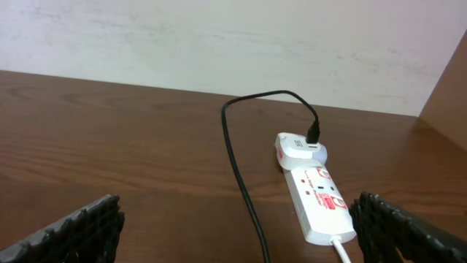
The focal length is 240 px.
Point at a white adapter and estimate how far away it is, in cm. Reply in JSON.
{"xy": [322, 208], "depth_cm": 29.6}
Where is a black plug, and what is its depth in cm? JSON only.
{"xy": [314, 135], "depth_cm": 37.5}
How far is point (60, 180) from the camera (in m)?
0.314
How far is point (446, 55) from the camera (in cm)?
56.7
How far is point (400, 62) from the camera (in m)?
0.576
